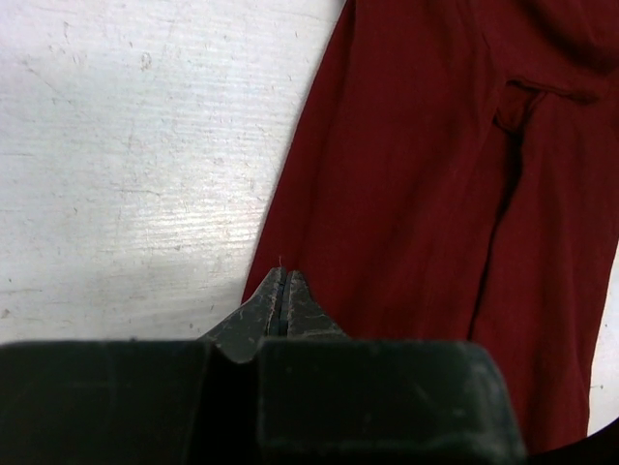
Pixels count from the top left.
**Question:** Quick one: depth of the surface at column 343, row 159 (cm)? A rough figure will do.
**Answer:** 19 centimeters

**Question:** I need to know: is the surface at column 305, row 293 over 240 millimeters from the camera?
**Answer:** no

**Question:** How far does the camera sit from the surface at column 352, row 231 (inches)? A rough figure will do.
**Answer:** 8 inches

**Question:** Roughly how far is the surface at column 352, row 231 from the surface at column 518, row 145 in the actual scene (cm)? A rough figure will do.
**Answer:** 13 centimeters

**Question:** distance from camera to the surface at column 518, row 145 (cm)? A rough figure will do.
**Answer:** 24 centimeters

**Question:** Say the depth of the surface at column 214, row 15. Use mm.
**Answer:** 181 millimeters

